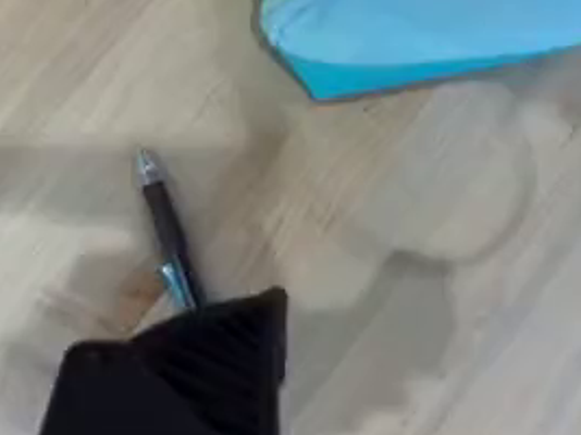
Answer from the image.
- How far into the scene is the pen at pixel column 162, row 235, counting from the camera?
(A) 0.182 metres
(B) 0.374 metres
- B
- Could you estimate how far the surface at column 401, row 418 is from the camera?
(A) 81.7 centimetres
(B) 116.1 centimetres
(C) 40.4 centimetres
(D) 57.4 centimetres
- C
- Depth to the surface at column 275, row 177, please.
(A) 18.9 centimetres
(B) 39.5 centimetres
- B
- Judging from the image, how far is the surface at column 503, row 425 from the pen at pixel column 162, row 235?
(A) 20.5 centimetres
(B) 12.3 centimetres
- A
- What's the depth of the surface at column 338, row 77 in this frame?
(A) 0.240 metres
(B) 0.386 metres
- B
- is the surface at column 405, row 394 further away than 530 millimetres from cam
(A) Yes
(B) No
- B
